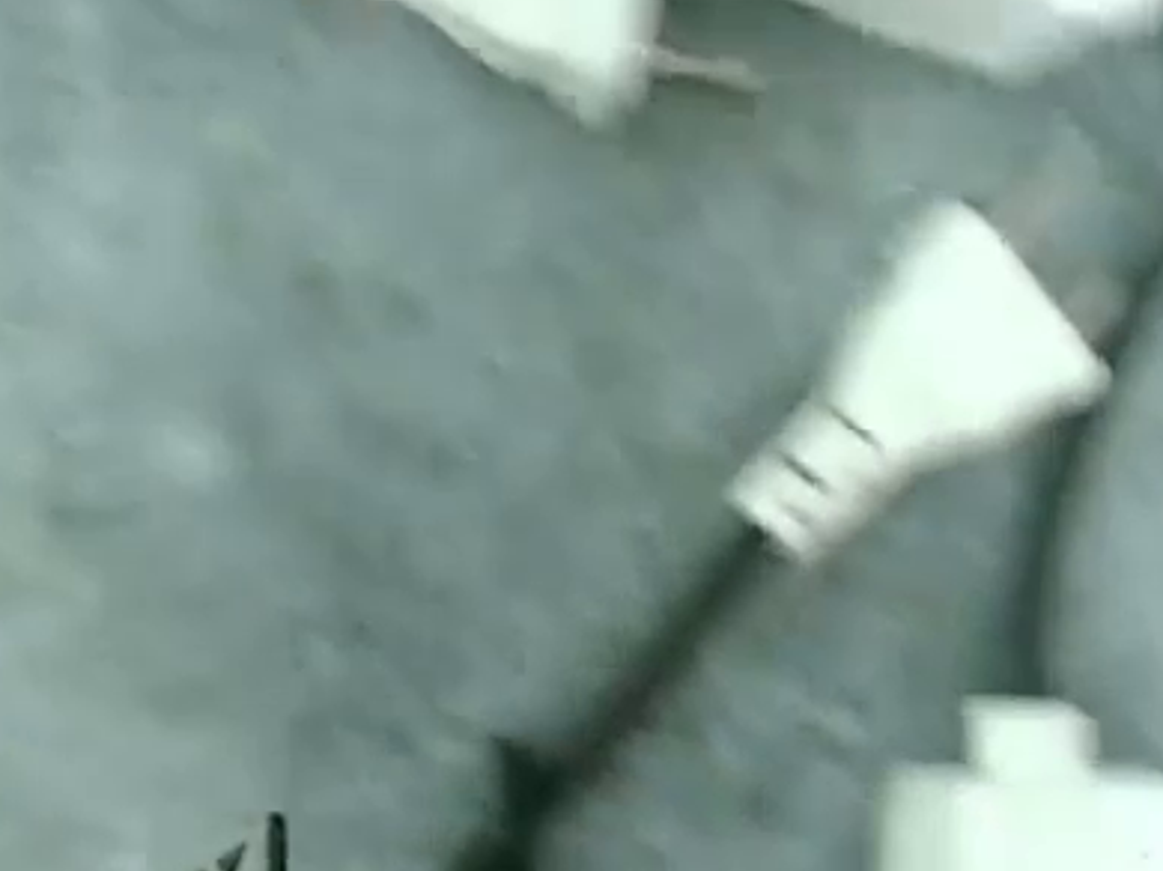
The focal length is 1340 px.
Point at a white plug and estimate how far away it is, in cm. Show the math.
Pixel: (958, 359)
Edges: (749, 518), (1039, 284)
Size in pixels = sqrt((1039 - 749)**2 + (518 - 284)**2) = 373 px
True size ~ 3.9 cm
Depth = focal length * true size / size in pixels = 1340 * 3.9 / 373 = 14.0 cm
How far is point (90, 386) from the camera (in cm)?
14.3
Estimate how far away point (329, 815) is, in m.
0.147
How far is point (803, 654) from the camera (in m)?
0.153
